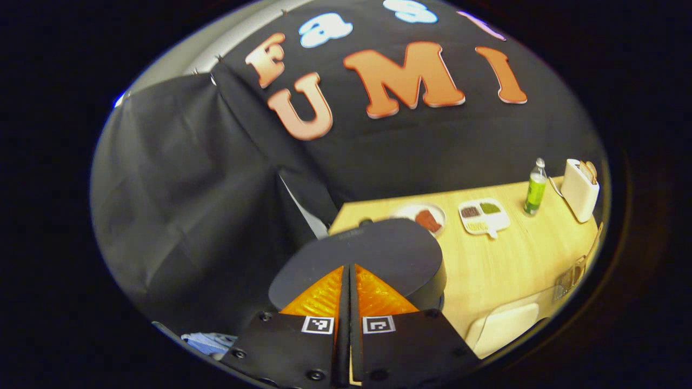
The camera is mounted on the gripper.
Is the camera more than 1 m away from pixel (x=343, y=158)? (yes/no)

No

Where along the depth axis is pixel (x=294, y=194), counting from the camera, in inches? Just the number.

41.7

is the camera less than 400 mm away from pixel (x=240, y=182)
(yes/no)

No

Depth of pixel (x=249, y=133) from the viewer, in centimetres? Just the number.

78.9

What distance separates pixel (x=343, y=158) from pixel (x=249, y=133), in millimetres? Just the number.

564

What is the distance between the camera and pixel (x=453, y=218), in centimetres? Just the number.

48.4

